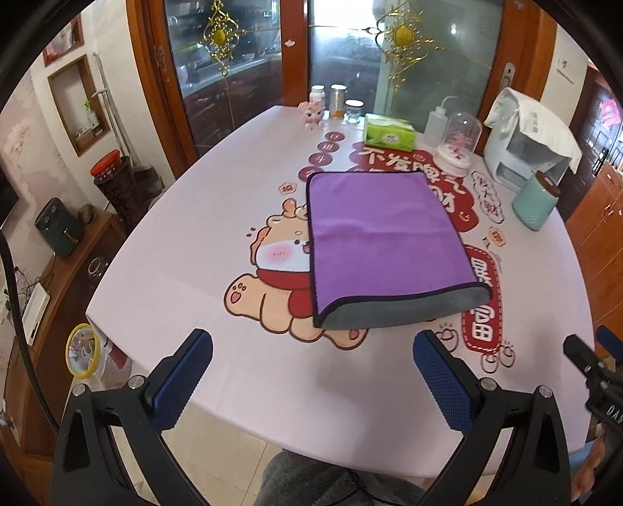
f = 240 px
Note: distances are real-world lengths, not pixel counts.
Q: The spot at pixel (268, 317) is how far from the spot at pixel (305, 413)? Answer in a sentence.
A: The distance from the spot at pixel (305, 413) to the spot at pixel (268, 317) is 13.9 centimetres.
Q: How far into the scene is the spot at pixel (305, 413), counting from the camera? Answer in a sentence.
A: The camera depth at the spot at pixel (305, 413) is 25.0 centimetres.
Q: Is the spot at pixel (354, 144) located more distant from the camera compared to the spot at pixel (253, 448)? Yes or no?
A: no
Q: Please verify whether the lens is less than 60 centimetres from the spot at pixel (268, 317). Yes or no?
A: yes
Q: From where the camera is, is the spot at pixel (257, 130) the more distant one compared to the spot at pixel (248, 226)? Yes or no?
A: yes
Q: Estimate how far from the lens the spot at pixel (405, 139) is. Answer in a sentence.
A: The spot at pixel (405, 139) is at a depth of 53.6 centimetres.
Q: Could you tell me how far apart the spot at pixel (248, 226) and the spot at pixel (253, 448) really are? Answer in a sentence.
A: The distance of the spot at pixel (248, 226) from the spot at pixel (253, 448) is about 92.1 centimetres.
